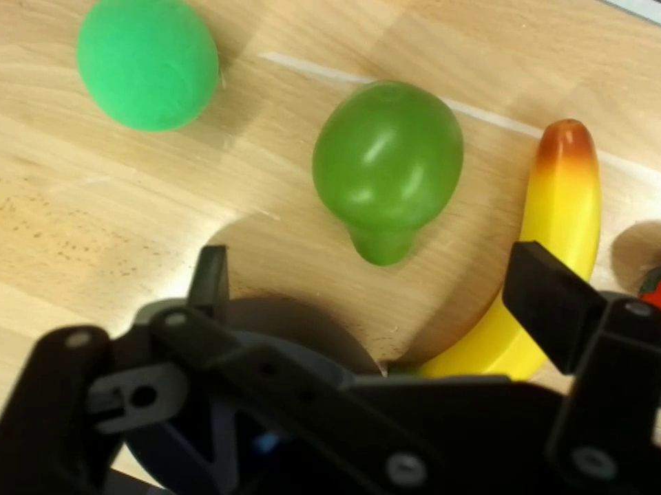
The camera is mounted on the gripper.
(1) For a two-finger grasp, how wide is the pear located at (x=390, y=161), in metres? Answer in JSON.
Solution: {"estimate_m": 0.061}
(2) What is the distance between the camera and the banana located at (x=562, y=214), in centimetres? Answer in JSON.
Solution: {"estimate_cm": 22.2}
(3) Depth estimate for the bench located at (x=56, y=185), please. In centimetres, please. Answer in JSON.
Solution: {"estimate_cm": 30.6}
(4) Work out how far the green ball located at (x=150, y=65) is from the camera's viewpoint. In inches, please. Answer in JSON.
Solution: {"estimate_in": 7.9}
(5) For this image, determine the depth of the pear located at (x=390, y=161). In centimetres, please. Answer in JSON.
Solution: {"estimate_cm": 19.6}
